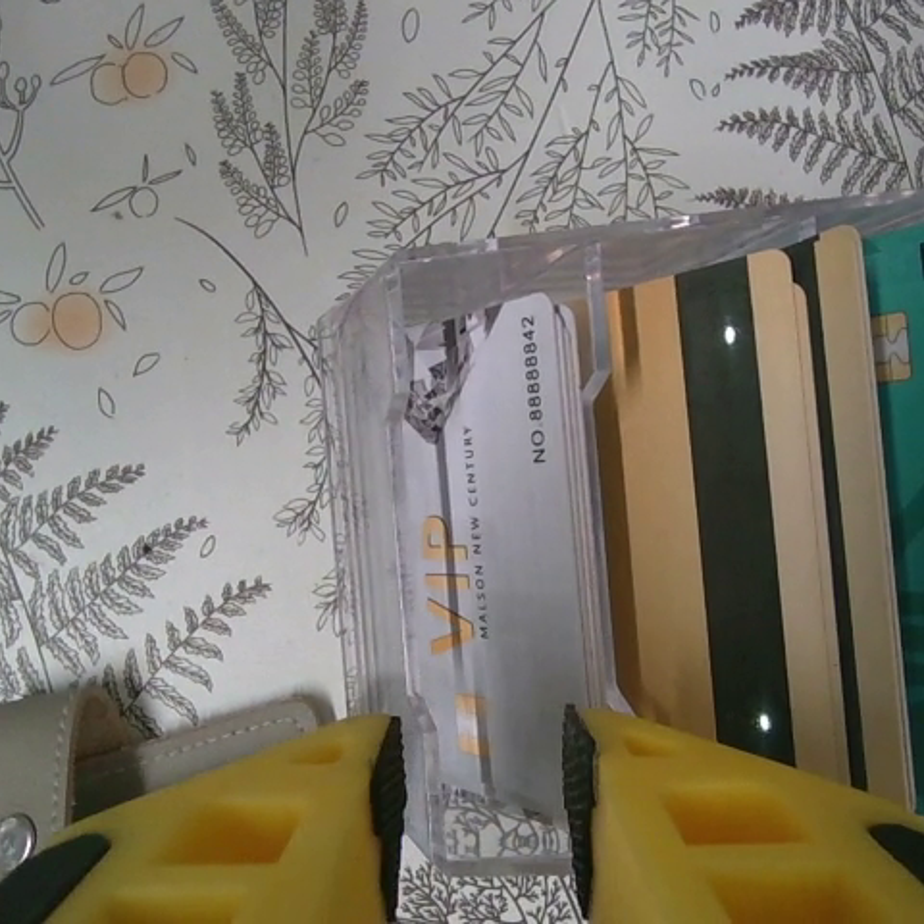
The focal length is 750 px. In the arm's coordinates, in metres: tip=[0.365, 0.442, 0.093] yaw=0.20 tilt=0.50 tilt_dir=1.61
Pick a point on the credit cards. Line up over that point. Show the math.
Credit cards: pixel (757, 522)
Going straight down, the gripper lands at: (462, 674)
Error right in the image ≈ 0.045 m
Error up in the image ≈ 0.027 m
Image right, in the arm's axes = (cos(yaw), sin(yaw)) = (cos(0.20), sin(0.20)) = (0.980, 0.199)
Image up, in the arm's axes = (-sin(yaw), cos(yaw)) = (-0.199, 0.980)
Move = error right × image right + error up × image up = 0.045 × (0.980, 0.199) + 0.027 × (-0.199, 0.980) = (0.039, 0.035) m
New position = tip + move = (0.365, 0.442) + (0.039, 0.035) = (0.404, 0.477) m
Distance to move = √(0.039² + 0.035²) = 0.052 m
Lined up before the move (within 0.02 m)? 0.052 ≥ 0.02, so no
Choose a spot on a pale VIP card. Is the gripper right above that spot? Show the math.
Pale VIP card: pixel (489, 559)
Going straight down, the gripper lands at: (462, 674)
Error right in the image ≈ 0.005 m
Error up in the image ≈ 0.020 m
Image right, in the arm's axes = (cos(yaw), sin(yaw)) = (cos(0.20), sin(0.20)) = (0.980, 0.199)
Image up, in the arm's axes = (-sin(yaw), cos(yaw)) = (-0.199, 0.980)
Move = error right × image right + error up × image up = 0.005 × (0.980, 0.199) + 0.020 × (-0.199, 0.980) = (0.001, 0.021) m
New position = tip + move = (0.365, 0.442) + (0.001, 0.021) = (0.366, 0.463) m
Distance to move = √(0.001² + 0.021²) = 0.021 m
Lined up (within 0.02 m)? 0.021 ≥ 0.02, so no
